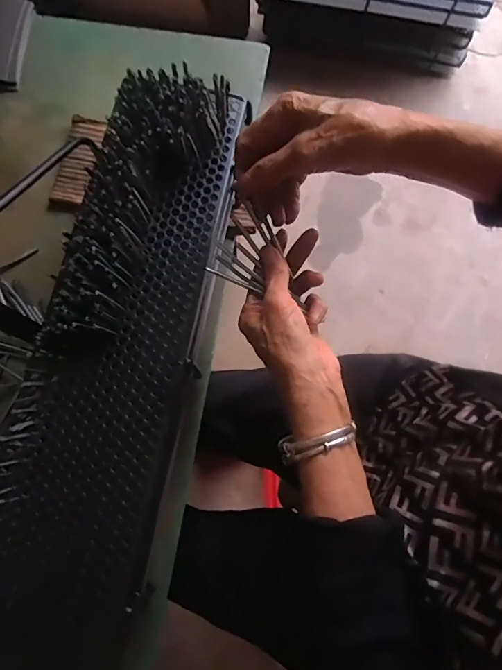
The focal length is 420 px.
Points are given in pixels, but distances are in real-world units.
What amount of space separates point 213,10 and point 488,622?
5.244 ft

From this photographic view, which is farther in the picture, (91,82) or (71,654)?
(91,82)

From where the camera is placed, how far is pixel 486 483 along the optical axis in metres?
0.279

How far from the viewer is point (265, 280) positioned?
0.365 m

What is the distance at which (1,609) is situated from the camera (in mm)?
351

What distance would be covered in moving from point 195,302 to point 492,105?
55.16 inches

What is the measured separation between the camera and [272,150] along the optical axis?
33.3cm

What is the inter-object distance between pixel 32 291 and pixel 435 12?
1.229 m

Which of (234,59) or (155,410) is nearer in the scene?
(155,410)

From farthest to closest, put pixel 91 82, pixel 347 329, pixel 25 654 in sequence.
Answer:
pixel 347 329
pixel 91 82
pixel 25 654

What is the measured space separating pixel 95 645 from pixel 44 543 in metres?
0.101

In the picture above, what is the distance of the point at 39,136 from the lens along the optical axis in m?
0.560

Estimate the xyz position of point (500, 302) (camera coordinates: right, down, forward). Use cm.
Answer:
(70.1, -9.3, 117.5)

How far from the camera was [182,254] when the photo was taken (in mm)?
418

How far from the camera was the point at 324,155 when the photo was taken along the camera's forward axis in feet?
1.040

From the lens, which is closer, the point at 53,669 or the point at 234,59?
the point at 53,669

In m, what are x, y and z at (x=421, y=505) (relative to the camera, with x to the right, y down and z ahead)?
(0.140, 0.139, 0.342)

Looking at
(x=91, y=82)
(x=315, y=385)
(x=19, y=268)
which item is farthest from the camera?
(x=91, y=82)

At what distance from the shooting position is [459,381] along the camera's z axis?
43.1 cm

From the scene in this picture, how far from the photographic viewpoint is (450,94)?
1.290m

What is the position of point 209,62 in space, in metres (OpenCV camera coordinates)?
(-0.058, -0.376, 0.578)

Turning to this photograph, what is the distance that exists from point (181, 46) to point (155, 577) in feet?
2.162

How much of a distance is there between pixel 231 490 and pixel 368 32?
130.9 centimetres
